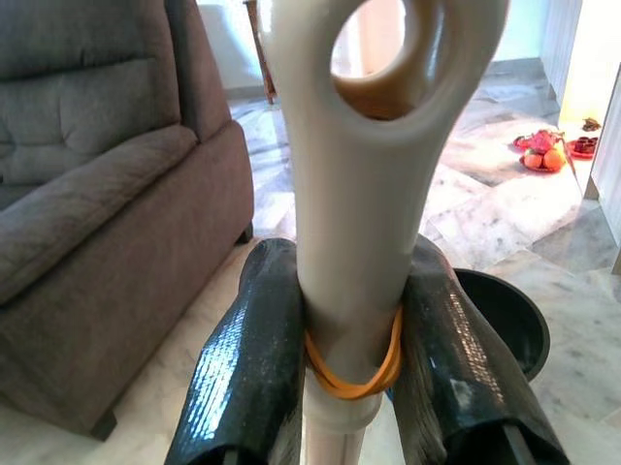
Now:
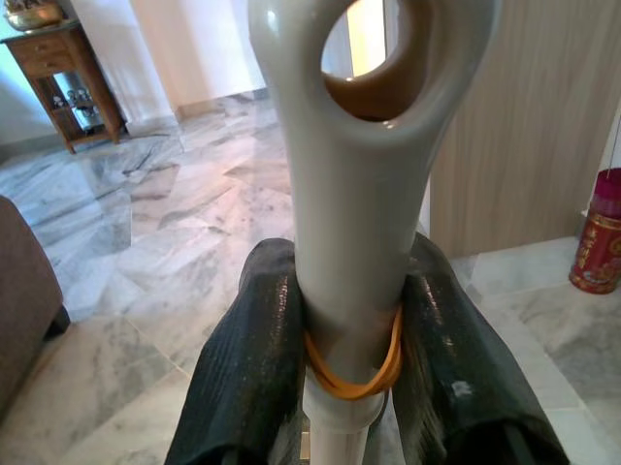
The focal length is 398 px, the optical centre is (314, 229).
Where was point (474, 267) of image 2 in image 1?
out of view
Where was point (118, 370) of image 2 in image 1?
hidden
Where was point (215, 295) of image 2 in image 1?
hidden
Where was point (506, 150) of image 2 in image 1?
out of view
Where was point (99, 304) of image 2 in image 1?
[276, 229]
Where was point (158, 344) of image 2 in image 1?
hidden
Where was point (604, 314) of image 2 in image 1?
out of view
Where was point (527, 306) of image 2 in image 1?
out of view
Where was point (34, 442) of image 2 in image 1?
[219, 314]
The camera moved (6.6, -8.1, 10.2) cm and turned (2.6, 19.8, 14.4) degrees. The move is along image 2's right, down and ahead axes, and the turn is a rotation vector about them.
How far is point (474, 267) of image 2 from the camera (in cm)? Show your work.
Same point in image 1: out of view, so can't triangulate
Estimated depth ≈ 115.4 cm
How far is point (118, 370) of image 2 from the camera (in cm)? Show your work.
Same point in image 1: hidden, so can't triangulate
Estimated depth ≈ 107.9 cm
